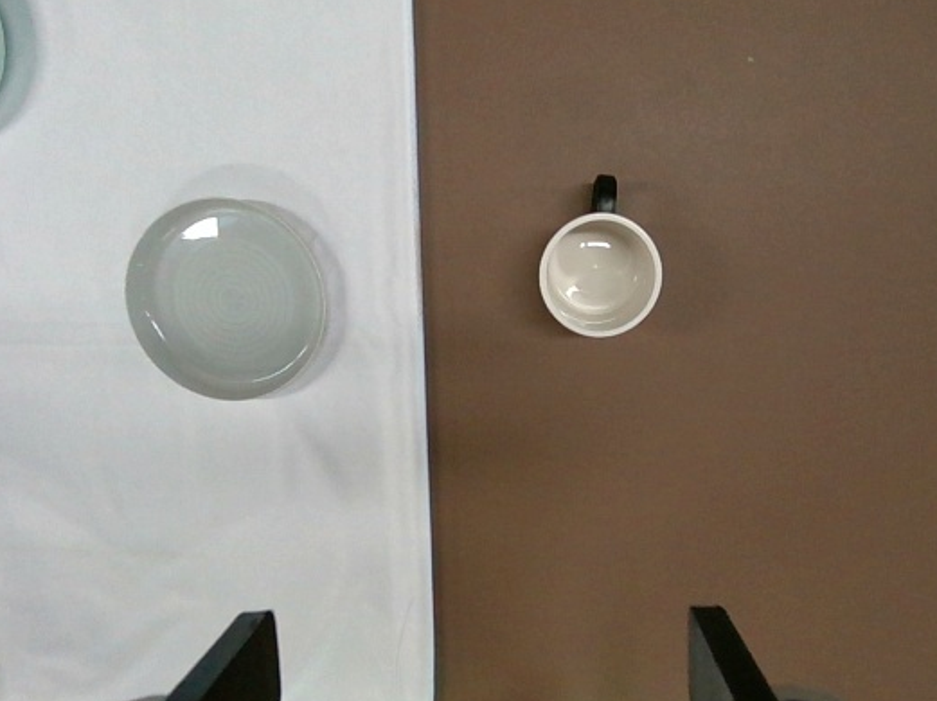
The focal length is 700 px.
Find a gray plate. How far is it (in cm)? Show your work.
Position in the image: (229, 299)
Endpoints: (126, 299), (326, 299)
Span in pixels = 326 - 126 = 200 px
Actual span ≈ 18.7 cm
Distance = focal length × actual span / span in pixels = 700 × 18.7 / 200 = 65.5 cm
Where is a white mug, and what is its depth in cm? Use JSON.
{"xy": [601, 277], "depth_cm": 62.2}
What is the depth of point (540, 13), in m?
0.59
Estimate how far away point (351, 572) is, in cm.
69.7
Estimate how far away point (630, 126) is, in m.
0.60
